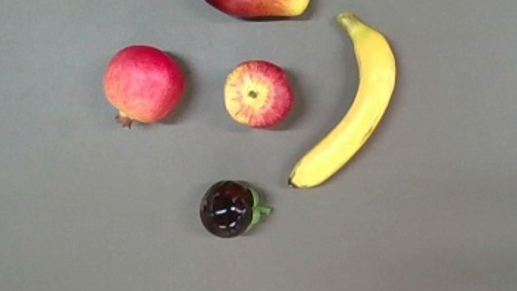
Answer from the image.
**Which side of the apple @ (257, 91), right or left as the camera sees it, would you poke so that it slides closer to the banana?**
left

**Suppose a straight sweep across the picture passes the apple and then the banana. Does it end on the left or right side?**
right

**In image coordinates where y increases downward, which object has the smaller y value: the banana or the apple?**
the apple

